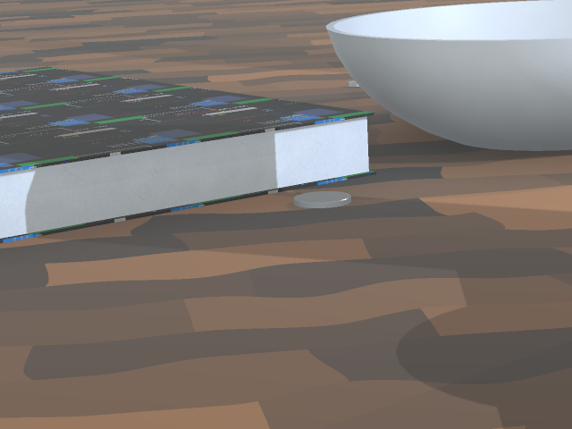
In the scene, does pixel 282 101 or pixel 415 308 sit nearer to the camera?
pixel 415 308

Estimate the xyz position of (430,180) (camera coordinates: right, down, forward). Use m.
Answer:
(0.048, -0.011, 0.519)

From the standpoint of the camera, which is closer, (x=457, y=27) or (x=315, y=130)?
(x=315, y=130)

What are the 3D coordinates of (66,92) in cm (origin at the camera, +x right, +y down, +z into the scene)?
(-8.8, -4.9, 62.4)

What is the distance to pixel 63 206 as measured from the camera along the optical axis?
0.468 meters

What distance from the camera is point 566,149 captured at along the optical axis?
0.563 m

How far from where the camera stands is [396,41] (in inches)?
21.09

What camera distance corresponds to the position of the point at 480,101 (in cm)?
53.3

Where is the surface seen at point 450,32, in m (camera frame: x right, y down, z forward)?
(0.070, -0.077, 0.662)

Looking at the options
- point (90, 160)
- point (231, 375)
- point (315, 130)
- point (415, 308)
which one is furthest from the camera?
point (315, 130)

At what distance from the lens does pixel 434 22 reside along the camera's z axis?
0.660m

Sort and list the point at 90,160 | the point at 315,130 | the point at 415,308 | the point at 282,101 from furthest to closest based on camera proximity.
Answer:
the point at 282,101 > the point at 315,130 > the point at 90,160 > the point at 415,308

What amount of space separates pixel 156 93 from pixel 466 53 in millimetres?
141

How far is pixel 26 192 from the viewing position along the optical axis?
46.0cm

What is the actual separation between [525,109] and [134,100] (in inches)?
5.94

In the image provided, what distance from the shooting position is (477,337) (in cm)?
34.0

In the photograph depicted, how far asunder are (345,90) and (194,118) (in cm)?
22.9

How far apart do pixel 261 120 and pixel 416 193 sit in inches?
2.42

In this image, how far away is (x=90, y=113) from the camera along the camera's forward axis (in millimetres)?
562

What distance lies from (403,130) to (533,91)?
0.356 feet

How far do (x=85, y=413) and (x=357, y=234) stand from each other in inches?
6.21

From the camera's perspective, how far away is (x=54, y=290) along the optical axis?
15.65 inches
